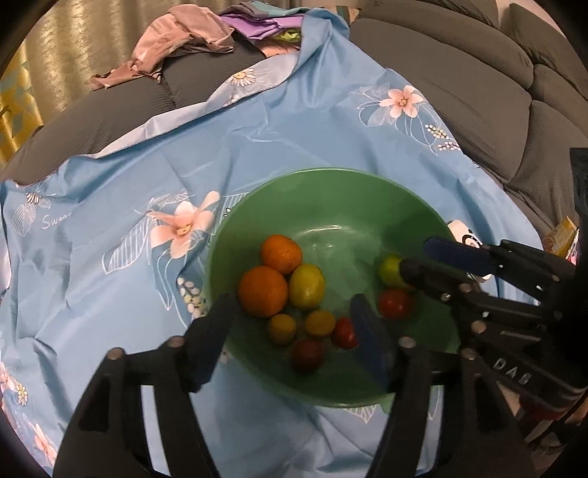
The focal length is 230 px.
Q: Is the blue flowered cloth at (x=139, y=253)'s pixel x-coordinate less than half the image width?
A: yes
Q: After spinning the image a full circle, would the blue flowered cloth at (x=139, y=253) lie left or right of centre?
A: left
